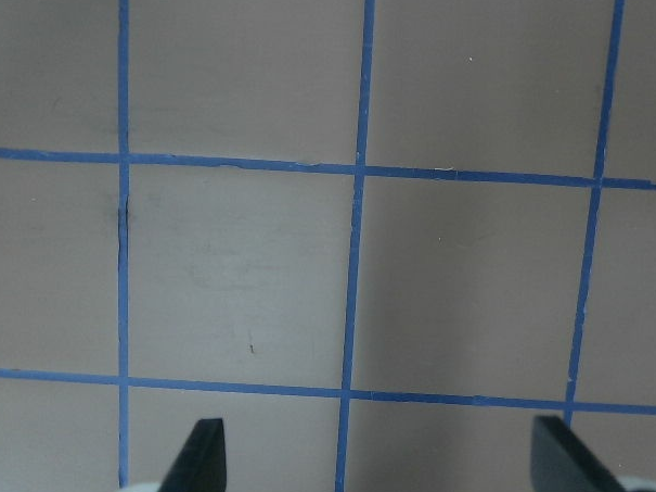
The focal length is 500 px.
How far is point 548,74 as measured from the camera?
490 mm

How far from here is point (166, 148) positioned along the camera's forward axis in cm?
51.2

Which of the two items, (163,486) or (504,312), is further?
(504,312)

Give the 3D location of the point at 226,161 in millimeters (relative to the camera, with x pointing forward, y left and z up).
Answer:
(512, 104, 86)

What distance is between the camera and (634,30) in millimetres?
482

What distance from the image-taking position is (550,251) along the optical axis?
0.513 m

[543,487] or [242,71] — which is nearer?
[543,487]

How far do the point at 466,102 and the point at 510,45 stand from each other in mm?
68

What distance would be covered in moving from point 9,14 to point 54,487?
504 millimetres

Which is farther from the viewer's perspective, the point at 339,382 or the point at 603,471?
the point at 339,382

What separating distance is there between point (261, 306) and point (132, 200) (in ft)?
0.565

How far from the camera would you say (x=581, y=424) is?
0.537 meters

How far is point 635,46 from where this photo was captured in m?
0.484

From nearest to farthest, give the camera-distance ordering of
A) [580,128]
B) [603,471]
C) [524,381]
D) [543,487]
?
[603,471] → [543,487] → [580,128] → [524,381]

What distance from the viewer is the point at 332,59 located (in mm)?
495

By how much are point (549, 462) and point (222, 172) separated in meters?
0.437

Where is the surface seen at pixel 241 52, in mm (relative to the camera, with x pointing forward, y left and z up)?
(497, 86, 191)

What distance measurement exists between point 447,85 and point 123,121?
32.7 centimetres

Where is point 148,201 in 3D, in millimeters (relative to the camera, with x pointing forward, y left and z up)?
(520, 185, 46)

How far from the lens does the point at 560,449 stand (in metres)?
0.125

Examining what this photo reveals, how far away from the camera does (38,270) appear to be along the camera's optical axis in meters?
0.533

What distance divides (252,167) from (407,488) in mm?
386

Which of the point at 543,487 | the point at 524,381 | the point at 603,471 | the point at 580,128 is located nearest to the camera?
the point at 603,471
